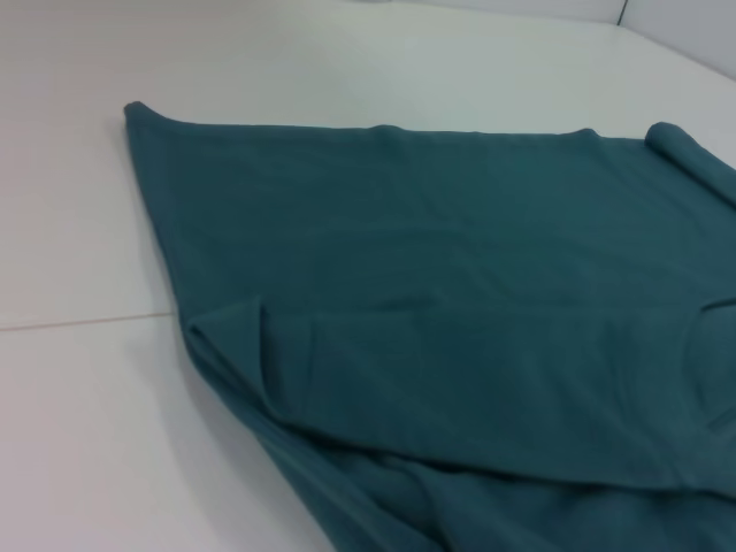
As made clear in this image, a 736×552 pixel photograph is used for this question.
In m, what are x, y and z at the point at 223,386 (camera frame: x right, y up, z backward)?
(-0.054, -0.042, -0.278)

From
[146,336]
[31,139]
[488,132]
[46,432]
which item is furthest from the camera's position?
[488,132]

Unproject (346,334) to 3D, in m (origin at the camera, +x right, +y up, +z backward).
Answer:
(-0.007, -0.025, -0.321)

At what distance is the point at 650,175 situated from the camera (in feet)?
1.85

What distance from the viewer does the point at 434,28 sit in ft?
2.72

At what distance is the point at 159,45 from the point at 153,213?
283 millimetres

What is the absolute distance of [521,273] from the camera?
0.40 m

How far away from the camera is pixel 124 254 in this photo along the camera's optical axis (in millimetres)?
342

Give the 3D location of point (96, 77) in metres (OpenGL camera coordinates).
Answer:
(-0.193, 0.148, -0.515)

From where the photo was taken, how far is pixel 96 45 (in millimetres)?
568

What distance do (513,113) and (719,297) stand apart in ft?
0.91

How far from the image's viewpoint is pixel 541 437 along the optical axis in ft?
0.95

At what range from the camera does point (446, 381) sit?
1.009 ft

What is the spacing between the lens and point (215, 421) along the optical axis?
265 millimetres

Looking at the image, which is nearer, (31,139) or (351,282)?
(351,282)

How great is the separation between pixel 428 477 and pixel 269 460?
5.9cm

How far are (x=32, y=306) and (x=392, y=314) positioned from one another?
0.16 m

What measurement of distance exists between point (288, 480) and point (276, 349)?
7.0 centimetres

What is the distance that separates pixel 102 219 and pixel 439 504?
227 millimetres

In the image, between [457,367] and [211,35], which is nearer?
[457,367]

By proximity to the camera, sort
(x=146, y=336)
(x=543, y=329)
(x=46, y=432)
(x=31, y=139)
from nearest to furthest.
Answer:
(x=46, y=432) → (x=146, y=336) → (x=543, y=329) → (x=31, y=139)

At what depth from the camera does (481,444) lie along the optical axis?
279 mm
